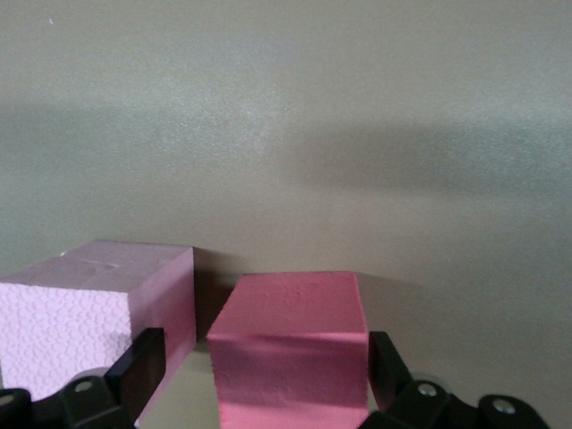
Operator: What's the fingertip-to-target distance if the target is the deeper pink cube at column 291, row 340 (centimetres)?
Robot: 4.3 cm in a straight line.
